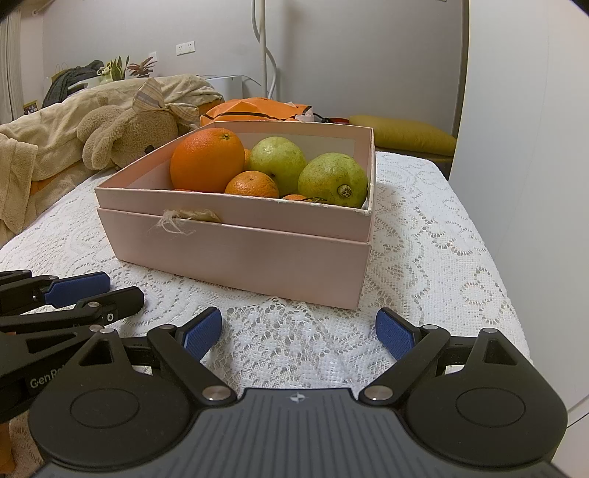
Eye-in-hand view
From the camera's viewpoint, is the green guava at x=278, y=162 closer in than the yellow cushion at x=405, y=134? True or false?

True

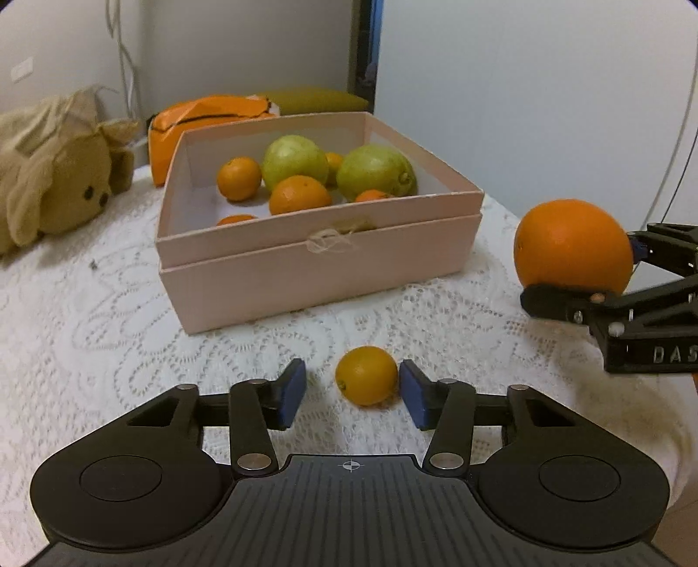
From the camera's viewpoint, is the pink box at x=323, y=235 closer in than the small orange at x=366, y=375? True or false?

False

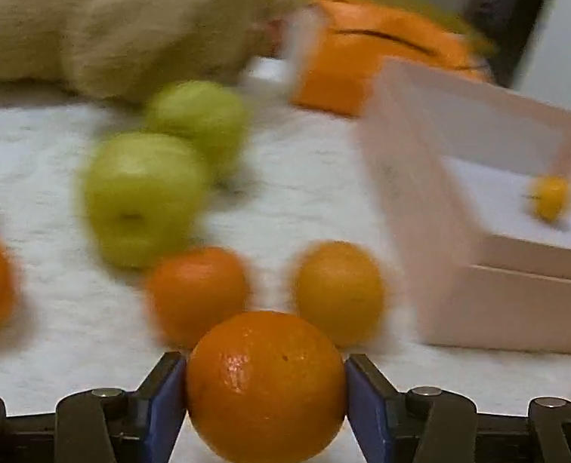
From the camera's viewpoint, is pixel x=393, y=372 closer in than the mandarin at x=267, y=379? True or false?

False

